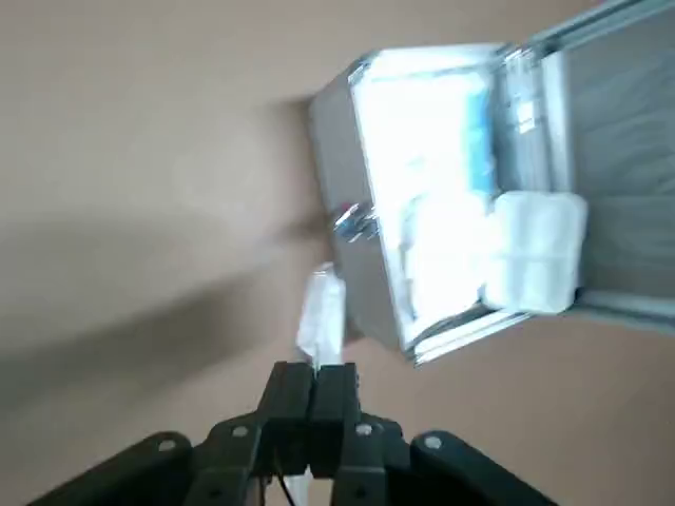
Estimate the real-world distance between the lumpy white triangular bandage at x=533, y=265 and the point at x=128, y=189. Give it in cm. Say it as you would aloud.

thirty-seven centimetres

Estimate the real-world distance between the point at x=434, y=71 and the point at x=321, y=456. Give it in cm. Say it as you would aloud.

thirty-two centimetres

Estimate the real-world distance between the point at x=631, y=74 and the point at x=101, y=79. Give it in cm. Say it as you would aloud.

forty-two centimetres

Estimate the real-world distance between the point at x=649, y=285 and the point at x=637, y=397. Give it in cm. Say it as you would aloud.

forty-five centimetres

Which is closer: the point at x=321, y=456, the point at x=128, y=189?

the point at x=321, y=456

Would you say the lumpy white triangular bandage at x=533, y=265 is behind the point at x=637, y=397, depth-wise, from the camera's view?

no

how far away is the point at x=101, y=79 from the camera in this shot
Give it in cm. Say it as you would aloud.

thirty-three centimetres

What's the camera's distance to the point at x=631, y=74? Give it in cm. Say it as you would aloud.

thirty-two centimetres

